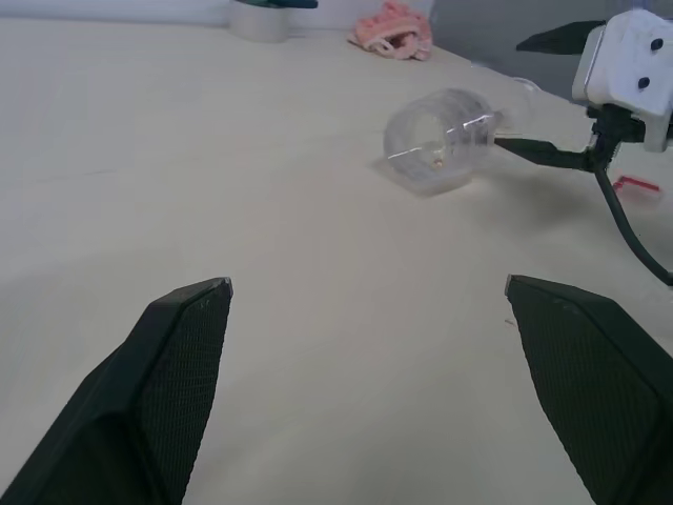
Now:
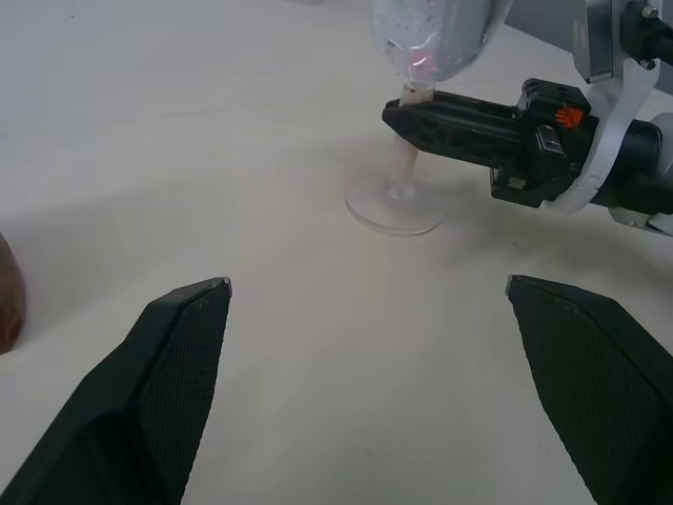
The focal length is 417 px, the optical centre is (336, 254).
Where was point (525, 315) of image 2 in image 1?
on the gripper
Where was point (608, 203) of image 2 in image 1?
moved
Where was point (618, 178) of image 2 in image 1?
moved
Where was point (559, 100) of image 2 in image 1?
moved
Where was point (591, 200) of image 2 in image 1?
moved
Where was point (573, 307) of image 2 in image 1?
on the gripper
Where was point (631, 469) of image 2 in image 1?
on the gripper
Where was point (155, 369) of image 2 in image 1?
on the gripper
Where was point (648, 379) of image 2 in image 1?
on the gripper
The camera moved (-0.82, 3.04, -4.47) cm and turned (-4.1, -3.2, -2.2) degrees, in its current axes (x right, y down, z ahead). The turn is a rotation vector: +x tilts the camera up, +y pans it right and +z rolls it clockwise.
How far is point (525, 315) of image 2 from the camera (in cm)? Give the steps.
Same point in image 1: it moves with the camera, so can't triangulate
Depth ≈ 9.5 cm
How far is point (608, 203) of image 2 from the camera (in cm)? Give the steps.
Same point in image 1: it moved, so can't triangulate
Depth ≈ 21.5 cm
